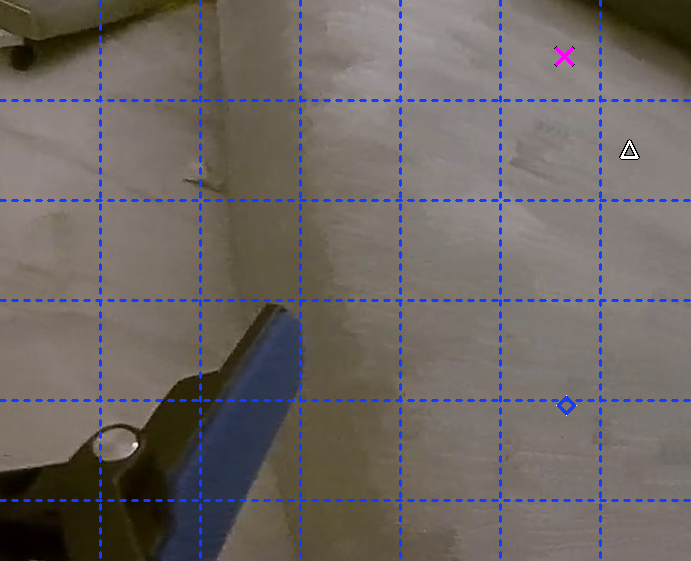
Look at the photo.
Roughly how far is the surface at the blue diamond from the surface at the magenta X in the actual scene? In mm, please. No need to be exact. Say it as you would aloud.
two hundred fifty-seven millimetres
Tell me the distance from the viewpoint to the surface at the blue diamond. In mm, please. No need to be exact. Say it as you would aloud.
two hundred twenty-one millimetres
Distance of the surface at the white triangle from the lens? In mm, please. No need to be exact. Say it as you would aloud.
three hundred fifteen millimetres
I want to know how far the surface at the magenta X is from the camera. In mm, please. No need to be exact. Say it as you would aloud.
three hundred seventy-eight millimetres
